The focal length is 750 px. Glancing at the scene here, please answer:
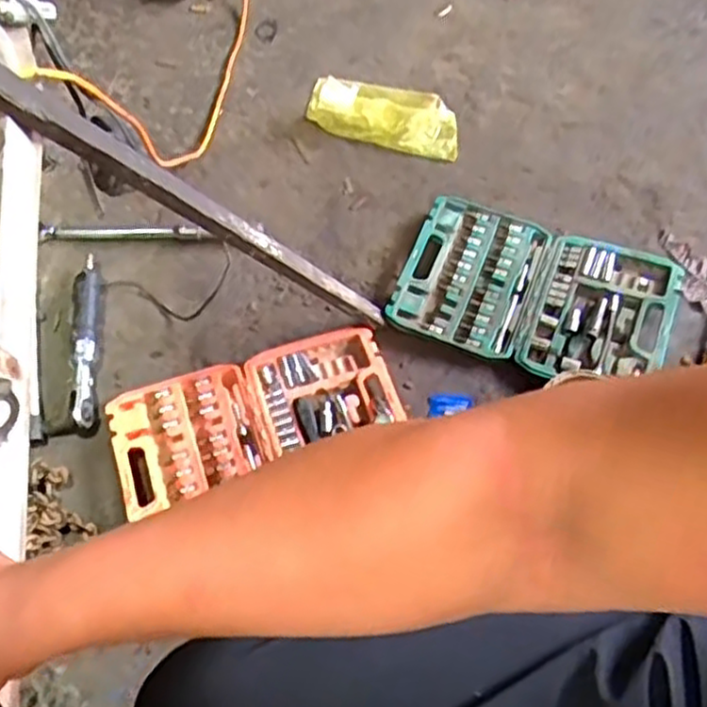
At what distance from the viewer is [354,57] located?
1364 mm

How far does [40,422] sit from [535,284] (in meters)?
0.76

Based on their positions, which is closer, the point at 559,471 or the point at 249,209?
the point at 559,471

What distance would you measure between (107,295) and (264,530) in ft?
2.91

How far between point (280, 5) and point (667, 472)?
1361 mm

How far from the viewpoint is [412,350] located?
1.10 m

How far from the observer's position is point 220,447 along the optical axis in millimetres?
1021

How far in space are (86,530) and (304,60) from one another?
90.7cm

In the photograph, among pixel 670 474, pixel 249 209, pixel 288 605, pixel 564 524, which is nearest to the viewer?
pixel 670 474

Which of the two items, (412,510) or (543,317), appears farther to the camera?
(543,317)

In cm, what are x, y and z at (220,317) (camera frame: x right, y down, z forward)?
(-20.6, -5.6, 115.3)

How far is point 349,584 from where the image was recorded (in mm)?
325

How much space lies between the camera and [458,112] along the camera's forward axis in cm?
132.4

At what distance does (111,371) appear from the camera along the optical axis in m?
1.08

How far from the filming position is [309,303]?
45.88 inches

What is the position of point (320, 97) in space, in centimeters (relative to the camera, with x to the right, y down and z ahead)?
(-5.5, -43.0, 125.5)

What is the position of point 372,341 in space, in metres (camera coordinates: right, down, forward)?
(0.028, -0.017, 1.100)

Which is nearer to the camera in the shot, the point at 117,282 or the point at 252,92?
the point at 117,282

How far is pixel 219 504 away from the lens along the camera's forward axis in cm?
34.1

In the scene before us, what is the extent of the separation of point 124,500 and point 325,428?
283 mm

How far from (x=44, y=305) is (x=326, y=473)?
37.03 inches

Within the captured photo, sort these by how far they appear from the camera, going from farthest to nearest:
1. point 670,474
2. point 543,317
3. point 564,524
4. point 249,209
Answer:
1. point 249,209
2. point 543,317
3. point 564,524
4. point 670,474

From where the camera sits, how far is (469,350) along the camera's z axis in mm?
1114
